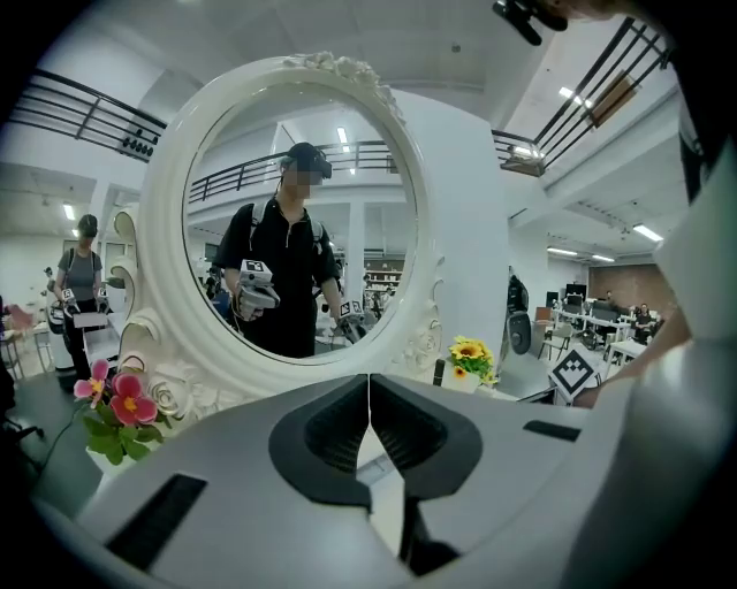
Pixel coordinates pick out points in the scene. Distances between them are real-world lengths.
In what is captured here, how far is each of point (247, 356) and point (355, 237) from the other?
2863 mm

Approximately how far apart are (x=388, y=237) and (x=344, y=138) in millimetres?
2261

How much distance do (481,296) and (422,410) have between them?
0.756 m

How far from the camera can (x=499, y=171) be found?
25.02 inches

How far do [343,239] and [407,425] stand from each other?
9.806 feet

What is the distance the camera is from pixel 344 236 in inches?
112.77

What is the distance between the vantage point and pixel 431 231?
1.316 feet

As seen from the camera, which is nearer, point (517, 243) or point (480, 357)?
point (480, 357)

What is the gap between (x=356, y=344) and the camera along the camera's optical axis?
0.353 metres

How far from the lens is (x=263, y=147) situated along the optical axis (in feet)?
9.526

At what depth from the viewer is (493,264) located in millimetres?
659

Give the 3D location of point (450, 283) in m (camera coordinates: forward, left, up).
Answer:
(0.656, -0.329, 0.035)

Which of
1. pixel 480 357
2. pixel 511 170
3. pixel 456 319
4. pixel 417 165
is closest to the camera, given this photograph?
pixel 417 165

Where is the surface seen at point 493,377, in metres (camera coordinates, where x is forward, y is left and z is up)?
(0.426, -0.376, -0.258)

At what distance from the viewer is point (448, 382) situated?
0.393 meters

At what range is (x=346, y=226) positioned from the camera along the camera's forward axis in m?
2.848

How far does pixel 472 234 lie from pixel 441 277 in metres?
0.380

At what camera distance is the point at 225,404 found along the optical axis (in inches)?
7.01

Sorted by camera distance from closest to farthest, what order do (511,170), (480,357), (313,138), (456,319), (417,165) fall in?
(417,165)
(480,357)
(456,319)
(511,170)
(313,138)

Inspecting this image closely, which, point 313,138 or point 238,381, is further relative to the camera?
point 313,138

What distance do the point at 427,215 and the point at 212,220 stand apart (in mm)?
4605

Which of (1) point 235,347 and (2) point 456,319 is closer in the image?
(1) point 235,347

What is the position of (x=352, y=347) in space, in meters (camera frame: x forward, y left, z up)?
(0.344, 0.031, -0.114)
